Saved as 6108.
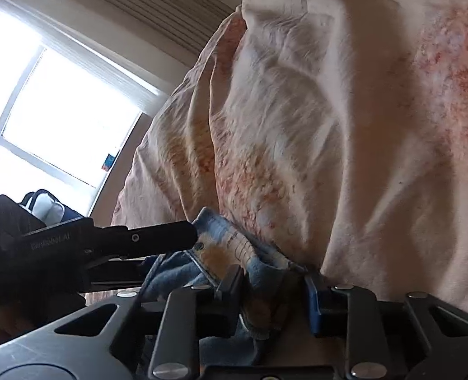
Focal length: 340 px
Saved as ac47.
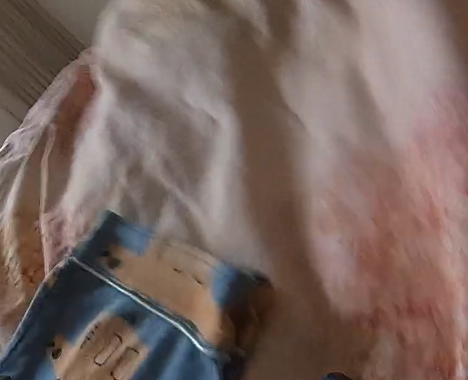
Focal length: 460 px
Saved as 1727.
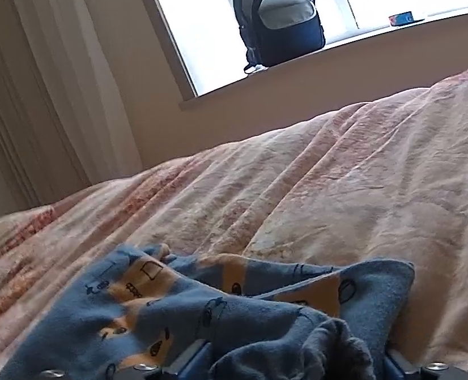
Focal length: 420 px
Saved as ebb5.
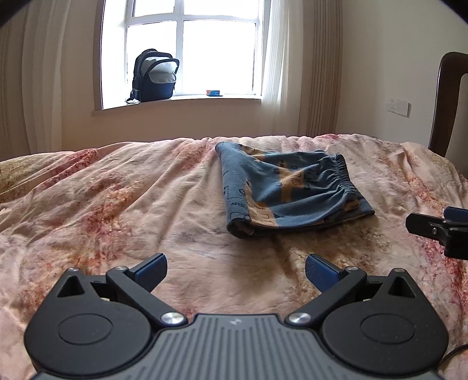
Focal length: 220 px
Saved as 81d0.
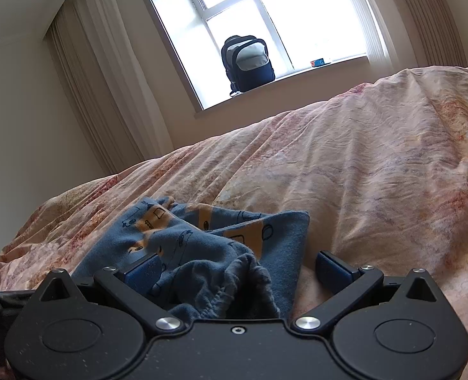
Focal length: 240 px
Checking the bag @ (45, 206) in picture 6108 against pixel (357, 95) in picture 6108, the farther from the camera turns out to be the bag @ (45, 206) in picture 6108.
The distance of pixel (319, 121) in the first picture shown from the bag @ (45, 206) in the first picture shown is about 1827 mm.
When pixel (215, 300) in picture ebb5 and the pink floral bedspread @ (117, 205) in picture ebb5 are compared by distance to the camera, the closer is pixel (215, 300) in picture ebb5.
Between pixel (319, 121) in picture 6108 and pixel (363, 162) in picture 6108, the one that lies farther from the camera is pixel (319, 121) in picture 6108.
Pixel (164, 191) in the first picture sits 362 mm from the camera.
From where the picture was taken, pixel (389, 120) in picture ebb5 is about 1022 mm away.
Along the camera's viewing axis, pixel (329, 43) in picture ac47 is 287 mm out.
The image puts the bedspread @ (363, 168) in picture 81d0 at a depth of 165 mm.
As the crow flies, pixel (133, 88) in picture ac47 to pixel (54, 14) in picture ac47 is 1206 mm.
